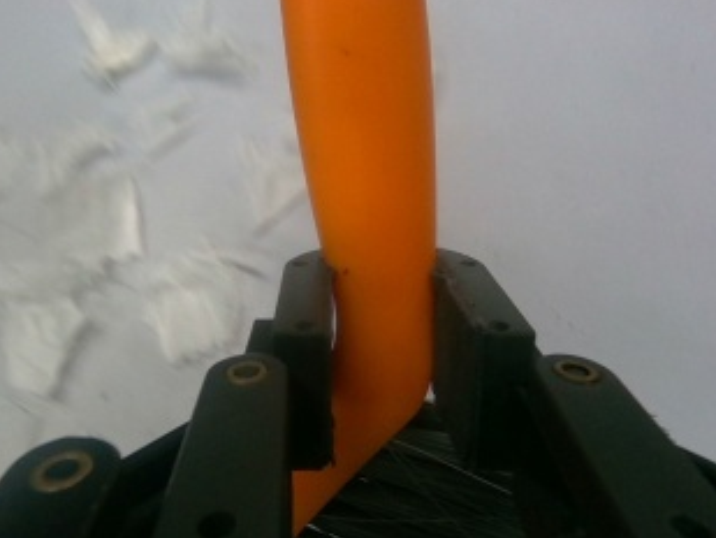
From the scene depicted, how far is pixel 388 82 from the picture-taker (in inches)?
3.13

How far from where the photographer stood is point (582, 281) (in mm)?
175

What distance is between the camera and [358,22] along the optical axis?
7.6cm

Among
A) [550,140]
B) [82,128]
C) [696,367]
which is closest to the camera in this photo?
[696,367]

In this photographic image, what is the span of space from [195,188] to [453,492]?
0.545ft

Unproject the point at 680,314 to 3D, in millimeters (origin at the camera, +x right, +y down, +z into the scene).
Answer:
(103, 14, 165)

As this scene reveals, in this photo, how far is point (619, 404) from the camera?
66 millimetres

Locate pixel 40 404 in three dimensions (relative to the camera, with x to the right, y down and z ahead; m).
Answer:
(-0.145, 0.062, 0.223)

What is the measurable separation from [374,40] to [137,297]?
0.605ft

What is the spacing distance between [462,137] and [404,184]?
12.5 centimetres

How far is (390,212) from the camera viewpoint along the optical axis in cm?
8.6

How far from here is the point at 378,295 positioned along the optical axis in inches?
3.59

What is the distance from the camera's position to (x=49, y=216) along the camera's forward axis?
0.252 meters

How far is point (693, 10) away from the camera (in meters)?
0.189

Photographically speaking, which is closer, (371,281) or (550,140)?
(371,281)

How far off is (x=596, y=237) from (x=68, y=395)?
22.7cm

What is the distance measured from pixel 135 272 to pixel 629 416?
213 millimetres

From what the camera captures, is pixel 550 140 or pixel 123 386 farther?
pixel 123 386

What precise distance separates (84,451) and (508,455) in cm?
6.0

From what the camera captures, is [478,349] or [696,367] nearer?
[478,349]

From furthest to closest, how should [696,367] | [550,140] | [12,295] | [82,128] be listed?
[82,128] → [12,295] → [550,140] → [696,367]

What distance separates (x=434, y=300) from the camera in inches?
3.80

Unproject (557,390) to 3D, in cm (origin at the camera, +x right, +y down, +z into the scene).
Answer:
(2.6, 1.6, 6.8)
